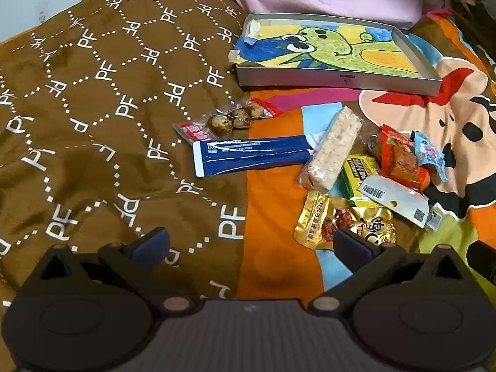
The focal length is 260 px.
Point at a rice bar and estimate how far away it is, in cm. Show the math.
Pixel: (334, 147)
Edge pixels: (316, 143), (348, 156)
Size in the image = √((348 - 316)² + (156 - 143)²) = 35 px
True size ≈ 4.0 cm
Depth = focal length · true size / size in the image = 260 · 4.0 / 35 = 29.7 cm
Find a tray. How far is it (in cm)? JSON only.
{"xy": [336, 80], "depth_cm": 36.0}
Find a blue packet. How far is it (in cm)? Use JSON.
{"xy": [253, 156], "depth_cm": 29.6}
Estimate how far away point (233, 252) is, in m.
0.216
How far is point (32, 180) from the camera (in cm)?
15.2
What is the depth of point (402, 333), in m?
0.041
